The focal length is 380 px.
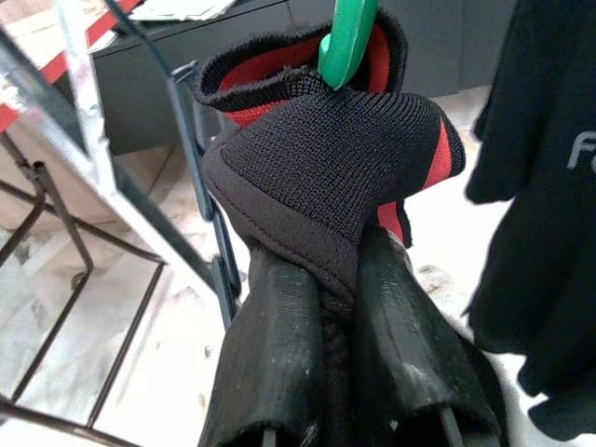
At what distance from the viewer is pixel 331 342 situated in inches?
2.60

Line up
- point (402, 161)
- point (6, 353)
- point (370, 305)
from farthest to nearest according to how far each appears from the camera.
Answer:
point (6, 353)
point (402, 161)
point (370, 305)

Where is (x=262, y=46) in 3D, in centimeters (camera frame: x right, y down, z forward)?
(-0.9, -4.0, 8.4)

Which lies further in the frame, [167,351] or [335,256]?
[167,351]

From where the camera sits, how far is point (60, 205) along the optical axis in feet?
2.694

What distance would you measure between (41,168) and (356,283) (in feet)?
2.766

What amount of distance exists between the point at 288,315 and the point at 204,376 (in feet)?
3.056

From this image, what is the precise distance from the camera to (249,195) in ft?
0.246

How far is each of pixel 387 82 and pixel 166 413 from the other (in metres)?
0.958

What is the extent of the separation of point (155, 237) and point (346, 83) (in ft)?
0.895

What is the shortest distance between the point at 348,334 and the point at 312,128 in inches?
1.56

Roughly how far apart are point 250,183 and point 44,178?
0.840 meters

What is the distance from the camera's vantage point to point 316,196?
2.83 inches

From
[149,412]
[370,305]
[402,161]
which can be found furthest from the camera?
[149,412]

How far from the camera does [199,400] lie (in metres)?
0.855

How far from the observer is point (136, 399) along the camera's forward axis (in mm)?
901

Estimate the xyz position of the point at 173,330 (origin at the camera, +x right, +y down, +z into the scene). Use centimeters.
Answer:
(-34.1, 28.6, 100.2)

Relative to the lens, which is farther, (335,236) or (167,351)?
(167,351)

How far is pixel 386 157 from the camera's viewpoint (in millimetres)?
80

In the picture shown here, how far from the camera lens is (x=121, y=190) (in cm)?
28.9

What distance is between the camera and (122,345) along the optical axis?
874mm

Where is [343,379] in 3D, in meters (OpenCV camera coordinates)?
(0.007, 0.027, 0.065)

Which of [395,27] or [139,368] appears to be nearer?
[395,27]
